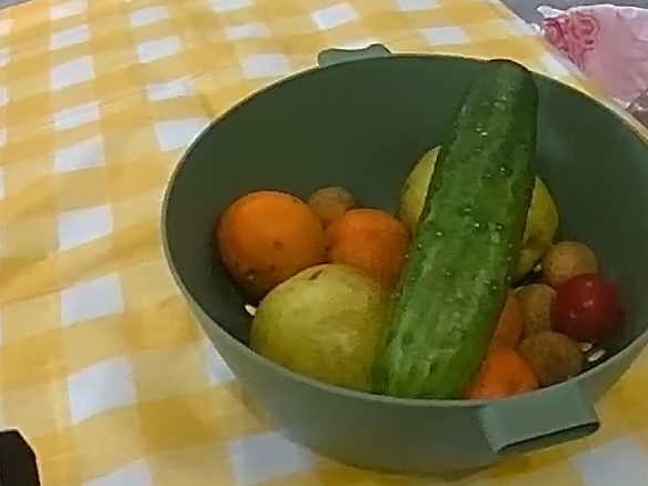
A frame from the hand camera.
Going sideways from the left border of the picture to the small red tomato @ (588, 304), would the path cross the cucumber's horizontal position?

Yes

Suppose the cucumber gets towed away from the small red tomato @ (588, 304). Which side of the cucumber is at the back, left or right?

Right

